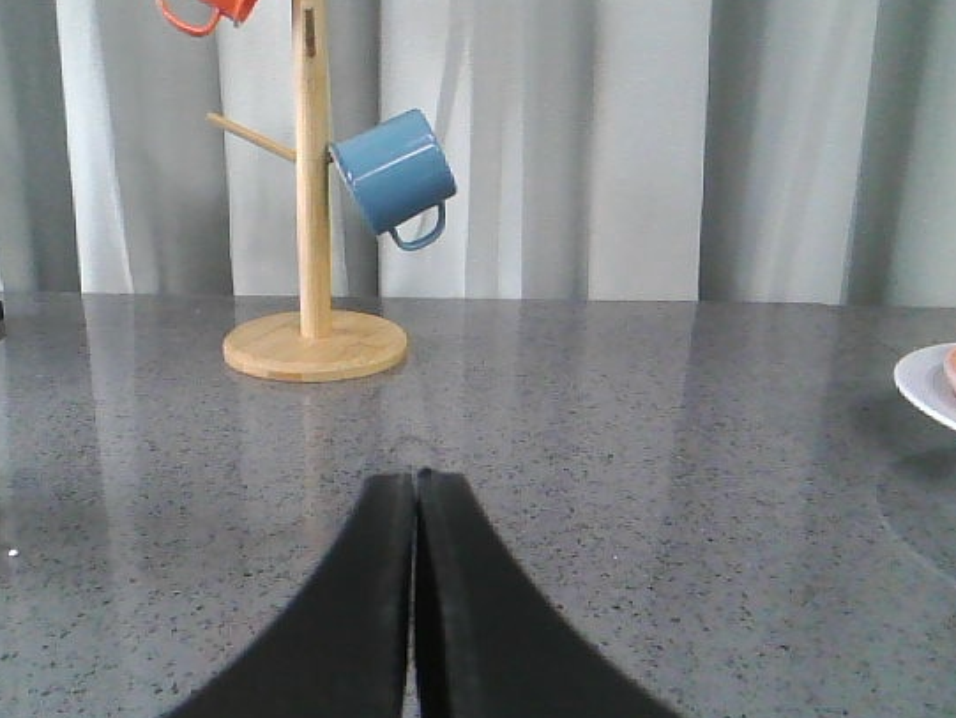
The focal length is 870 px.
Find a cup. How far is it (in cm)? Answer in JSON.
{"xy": [394, 170], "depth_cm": 57.1}
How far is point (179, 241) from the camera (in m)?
0.800
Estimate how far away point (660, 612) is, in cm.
33.9
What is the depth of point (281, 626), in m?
0.076
